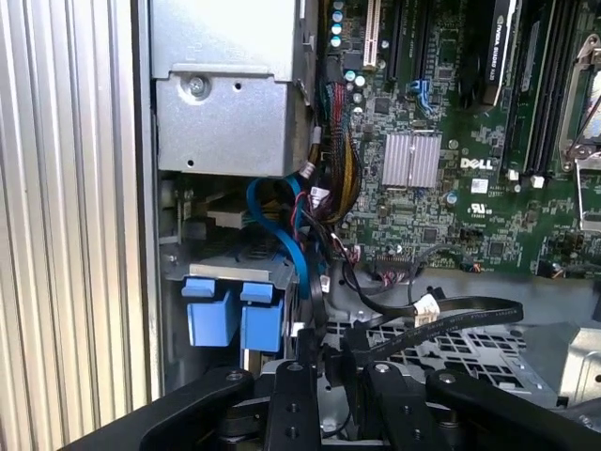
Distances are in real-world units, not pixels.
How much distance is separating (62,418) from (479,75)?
1.737 feet

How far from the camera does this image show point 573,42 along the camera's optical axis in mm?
274

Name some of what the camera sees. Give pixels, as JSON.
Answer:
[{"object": "blue cable", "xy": [290, 244]}, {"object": "thin black disk wire", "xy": [330, 365]}]

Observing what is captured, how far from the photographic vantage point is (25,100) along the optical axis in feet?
1.14

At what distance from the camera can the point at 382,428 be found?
85 mm

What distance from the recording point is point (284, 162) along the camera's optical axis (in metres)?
0.18

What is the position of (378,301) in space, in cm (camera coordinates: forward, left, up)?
(34.5, -7.2, -6.7)

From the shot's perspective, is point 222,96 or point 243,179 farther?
point 243,179

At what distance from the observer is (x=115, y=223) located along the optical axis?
0.36 m

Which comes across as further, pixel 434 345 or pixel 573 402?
pixel 434 345

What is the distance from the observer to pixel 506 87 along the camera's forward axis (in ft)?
0.94

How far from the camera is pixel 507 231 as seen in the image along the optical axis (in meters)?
0.32

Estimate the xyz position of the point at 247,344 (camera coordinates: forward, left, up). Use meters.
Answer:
(0.208, 0.030, -0.064)

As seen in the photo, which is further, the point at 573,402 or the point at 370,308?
the point at 370,308

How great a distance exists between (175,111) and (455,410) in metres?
0.16

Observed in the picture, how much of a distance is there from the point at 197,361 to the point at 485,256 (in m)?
0.25

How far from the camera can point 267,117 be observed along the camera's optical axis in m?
0.17

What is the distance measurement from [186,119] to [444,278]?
0.27 meters
